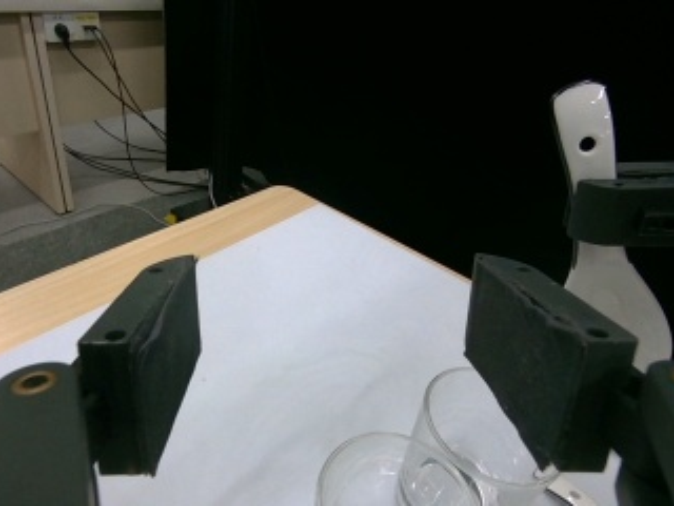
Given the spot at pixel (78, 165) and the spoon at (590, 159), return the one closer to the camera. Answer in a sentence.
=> When the spot at pixel (78, 165) and the spoon at (590, 159) are compared by distance to the camera, the closer is the spoon at (590, 159).
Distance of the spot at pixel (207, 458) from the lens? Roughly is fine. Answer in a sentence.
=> The spot at pixel (207, 458) appears at a camera distance of 287 millimetres.
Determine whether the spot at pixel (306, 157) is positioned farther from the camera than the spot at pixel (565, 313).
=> Yes
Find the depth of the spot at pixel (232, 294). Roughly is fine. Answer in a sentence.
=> Along the camera's viewing axis, the spot at pixel (232, 294) is 420 millimetres out.
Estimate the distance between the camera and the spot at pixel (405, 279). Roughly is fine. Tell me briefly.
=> The depth of the spot at pixel (405, 279) is 488 millimetres.
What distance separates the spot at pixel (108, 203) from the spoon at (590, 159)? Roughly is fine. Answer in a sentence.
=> The spoon at (590, 159) lies at a distance from the spot at pixel (108, 203) of about 1840 millimetres.
